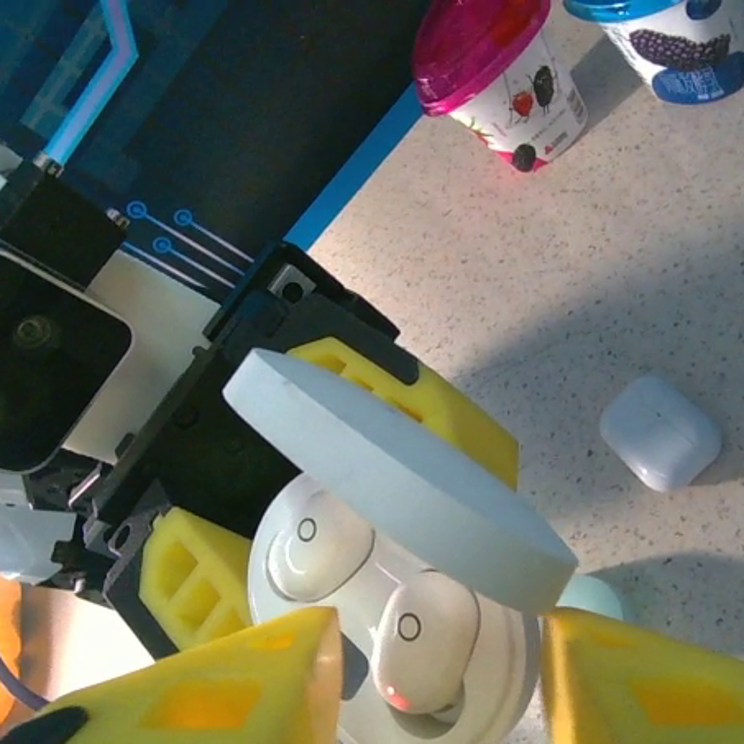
Question: Which way along the image's horizontal axis does the earbud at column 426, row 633 need to go to meet the blue-lidded cup at column 685, row 48? Reply with left or right. Format: JSON
Answer: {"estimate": "right"}

Question: If the gripper wants to line up with the pink-lidded cup at column 488, row 73, which way should it move laterally? Format: JSON
Answer: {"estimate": "right"}

Question: Using the earbud as the origin, is the pink-lidded cup at column 488, row 73 up or down along the image's vertical axis? Format: JSON
Answer: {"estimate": "up"}

Question: To put the earbud at the blue-lidded cup at column 685, row 48, which way in the frame must it move? Answer with up or down. Format: JSON
Answer: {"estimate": "up"}

Question: Taking the earbud as the reference, is the pink-lidded cup at column 488, row 73 closer or farther from the camera's point of view? Format: JSON
Answer: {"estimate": "farther"}

